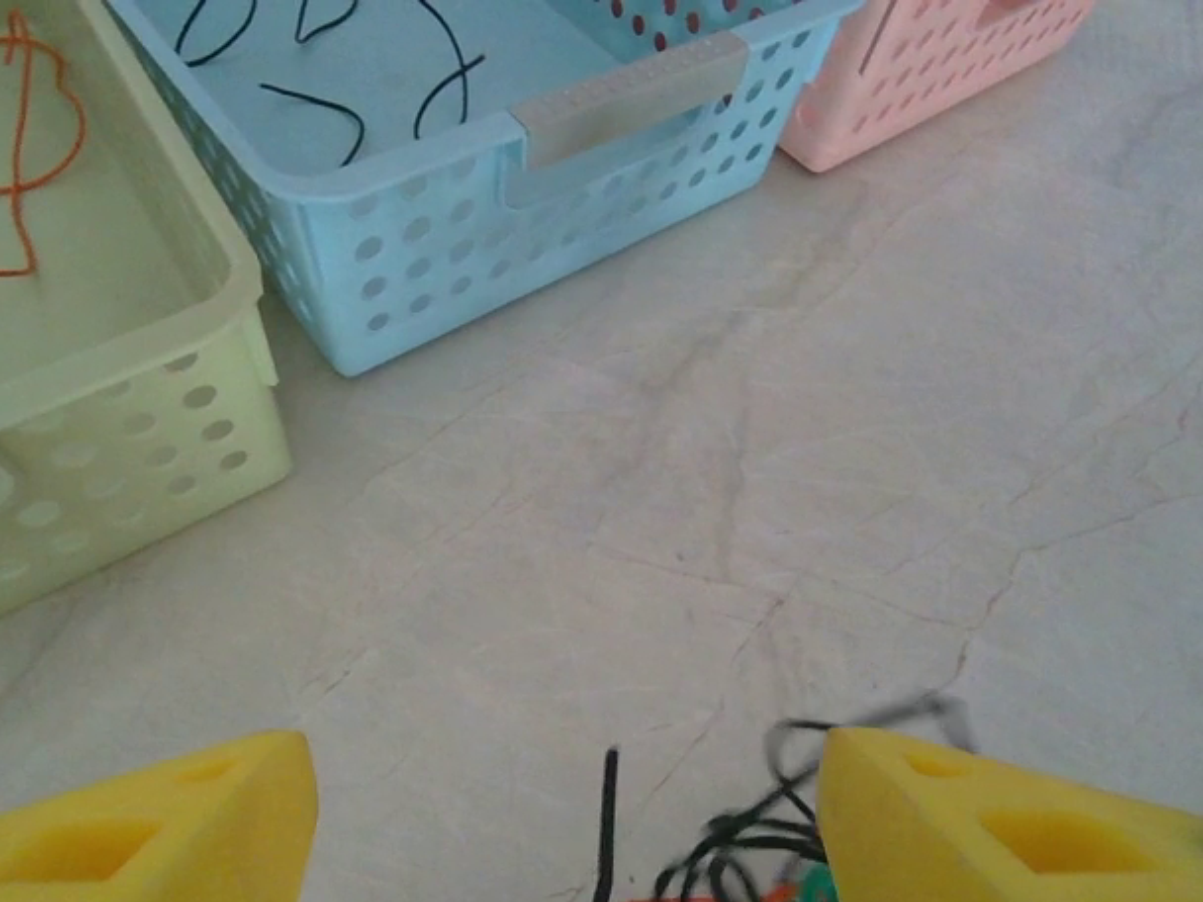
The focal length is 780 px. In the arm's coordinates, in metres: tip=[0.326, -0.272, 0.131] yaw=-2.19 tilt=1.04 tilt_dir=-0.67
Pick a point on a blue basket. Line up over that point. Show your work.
Blue basket: pixel (598, 139)
Where the gripper would land: (520, 878)
Error right in the picture ≈ 0.013 m
Error up in the picture ≈ 0.173 m
Picture right, in the arm's axes = (cos(yaw), sin(yaw)) = (cos(-2.19), sin(-2.19)) = (-0.580, -0.814)
Picture up, in the arm's axes = (-sin(yaw), cos(yaw)) = (0.814, -0.580)
Move = error right × picture right + error up × picture up = 0.013 × (-0.580, -0.814) + 0.173 × (0.814, -0.580) = (0.133, -0.111) m
Target = tip + move = (0.326, -0.272) + (0.133, -0.111) = (0.459, -0.383) m
Length of the move = √(0.133² + (-0.111)²) = 0.173 m
Lined up to begin with (within 0.02 m)? 0.173 ≥ 0.02, so no
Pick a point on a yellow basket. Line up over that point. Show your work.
Yellow basket: pixel (105, 404)
Where the gripper would land: (520, 878)
Error right in the picture ≈ -0.094 m
Error up in the picture ≈ 0.082 m
Picture right, in the arm's axes = (cos(yaw), sin(yaw)) = (cos(-2.19), sin(-2.19)) = (-0.580, -0.814)
Picture up, in the arm's axes = (-sin(yaw), cos(yaw)) = (0.814, -0.580)
Move = error right × picture right + error up × picture up = -0.094 × (-0.580, -0.814) + 0.082 × (0.814, -0.580) = (0.121, 0.029) m
Target = tip + move = (0.326, -0.272) + (0.121, 0.029) = (0.447, -0.243) m
Length of the move = √(0.121² + 0.029²) = 0.124 m
Lined up to begin with (within 0.02 m)? 0.124 ≥ 0.02, so no
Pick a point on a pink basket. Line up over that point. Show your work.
Pink basket: pixel (907, 60)
Where the gripper would land: (520, 878)
Error right in the picture ≈ 0.135 m
Error up in the picture ≈ 0.266 m
Picture right, in the arm's axes = (cos(yaw), sin(yaw)) = (cos(-2.19), sin(-2.19)) = (-0.580, -0.814)
Picture up, in the arm's axes = (-sin(yaw), cos(yaw)) = (0.814, -0.580)
Move = error right × picture right + error up × picture up = 0.135 × (-0.580, -0.814) + 0.266 × (0.814, -0.580) = (0.138, -0.264) m
Target = tip + move = (0.326, -0.272) + (0.138, -0.264) = (0.464, -0.536) m
Length of the move = √(0.138² + (-0.264)²) = 0.298 m
Lined up to begin with (within 0.02 m)? 0.298 ≥ 0.02, so no
